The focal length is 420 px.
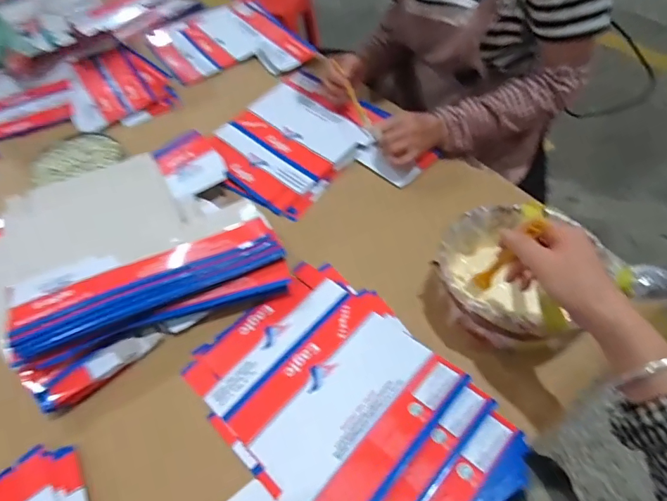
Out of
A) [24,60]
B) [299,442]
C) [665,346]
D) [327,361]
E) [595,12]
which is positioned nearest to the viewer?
[665,346]

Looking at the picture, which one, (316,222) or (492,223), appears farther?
(316,222)

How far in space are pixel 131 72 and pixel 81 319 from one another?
0.642 m

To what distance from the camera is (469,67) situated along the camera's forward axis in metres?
0.769

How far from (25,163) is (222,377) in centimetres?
62.9

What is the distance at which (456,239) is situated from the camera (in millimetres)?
574

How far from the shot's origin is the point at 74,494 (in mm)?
483

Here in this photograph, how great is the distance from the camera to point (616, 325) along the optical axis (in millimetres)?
358

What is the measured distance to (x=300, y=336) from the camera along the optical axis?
22.80 inches

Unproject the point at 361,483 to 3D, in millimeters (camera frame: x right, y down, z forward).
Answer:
(29, 247, 450)

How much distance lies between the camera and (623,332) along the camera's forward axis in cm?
35.7

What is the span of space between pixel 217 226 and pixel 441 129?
0.422m

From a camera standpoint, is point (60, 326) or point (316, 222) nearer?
point (60, 326)

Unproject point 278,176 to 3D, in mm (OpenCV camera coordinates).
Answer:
(-99, -134, 764)

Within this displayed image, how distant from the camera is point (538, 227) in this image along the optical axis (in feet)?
1.368

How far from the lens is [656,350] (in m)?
0.347

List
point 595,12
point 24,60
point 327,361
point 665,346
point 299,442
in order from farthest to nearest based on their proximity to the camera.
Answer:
point 24,60
point 595,12
point 327,361
point 299,442
point 665,346

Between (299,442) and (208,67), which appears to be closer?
(299,442)

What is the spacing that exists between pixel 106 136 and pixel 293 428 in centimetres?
70.1

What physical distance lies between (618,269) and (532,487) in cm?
27.1

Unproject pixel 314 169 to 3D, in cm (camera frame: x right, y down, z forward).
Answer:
(-3.4, -14.7, 76.8)

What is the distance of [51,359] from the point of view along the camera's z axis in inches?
20.98

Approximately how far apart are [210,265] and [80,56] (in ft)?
2.452
